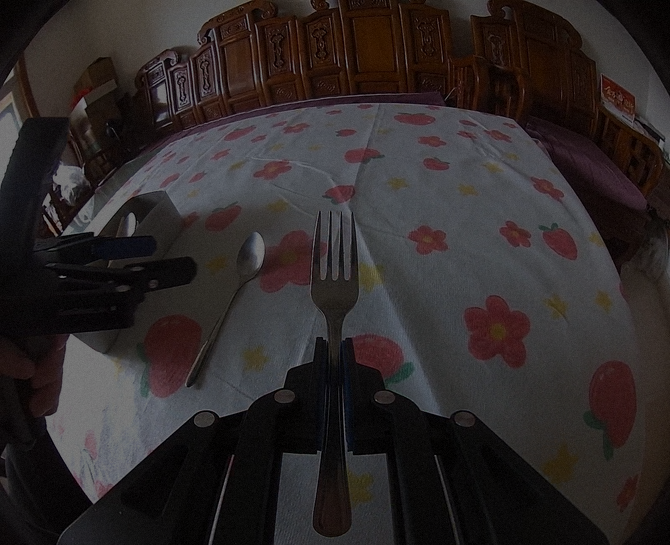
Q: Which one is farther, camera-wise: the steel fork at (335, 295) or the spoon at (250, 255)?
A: the spoon
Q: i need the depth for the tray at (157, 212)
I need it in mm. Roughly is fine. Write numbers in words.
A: two hundred forty-two millimetres
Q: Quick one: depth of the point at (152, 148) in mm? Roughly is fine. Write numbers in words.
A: one thousand one hundred eighty-six millimetres
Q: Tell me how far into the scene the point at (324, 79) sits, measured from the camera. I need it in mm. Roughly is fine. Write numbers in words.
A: nine hundred thirty-one millimetres
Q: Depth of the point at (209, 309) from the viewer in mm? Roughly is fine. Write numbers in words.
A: two hundred five millimetres
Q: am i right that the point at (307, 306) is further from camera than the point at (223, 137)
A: no
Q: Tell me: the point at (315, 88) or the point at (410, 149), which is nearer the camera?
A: the point at (410, 149)
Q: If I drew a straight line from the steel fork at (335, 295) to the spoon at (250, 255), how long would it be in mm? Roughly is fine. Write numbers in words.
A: one hundred fourteen millimetres
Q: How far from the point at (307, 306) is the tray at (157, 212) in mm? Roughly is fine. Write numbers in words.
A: two hundred sixteen millimetres
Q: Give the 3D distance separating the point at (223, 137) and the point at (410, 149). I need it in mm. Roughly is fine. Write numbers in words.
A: four hundred forty-six millimetres
